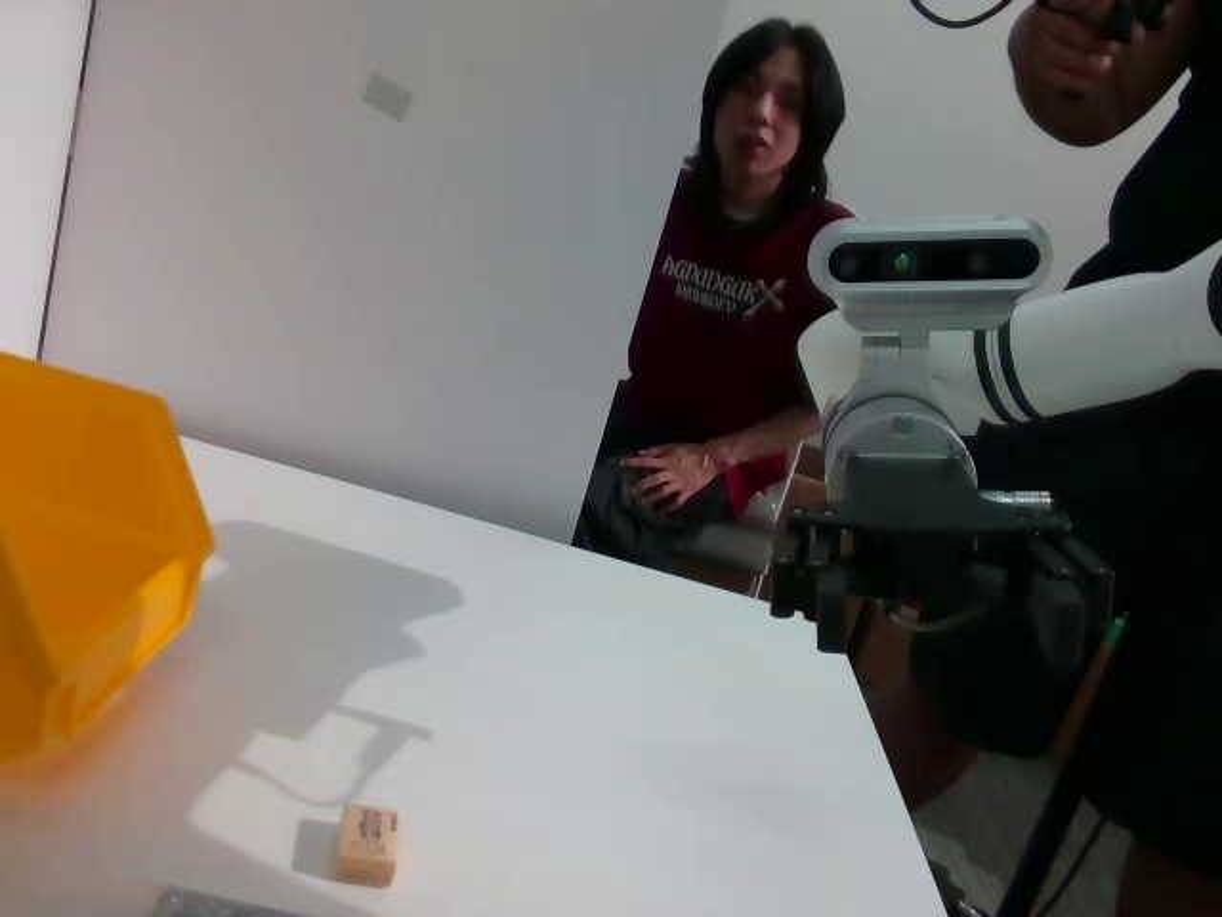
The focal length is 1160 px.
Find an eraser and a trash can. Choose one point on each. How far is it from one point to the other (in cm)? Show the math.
Eraser: at (369, 845), depth ≈ 44.3 cm
Trash can: at (77, 572), depth ≈ 52.1 cm
Difference in the image plane ≈ 17.4 cm
Depth difference = 52.1 - 44.3 = 7.8 cm
Straight-line distance = √(difference in the image plane² + depth difference²) = √(17.4² + 7.8²) = 19.1 cm
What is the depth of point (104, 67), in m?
0.775
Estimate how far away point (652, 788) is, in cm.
56.2
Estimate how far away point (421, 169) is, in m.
0.807
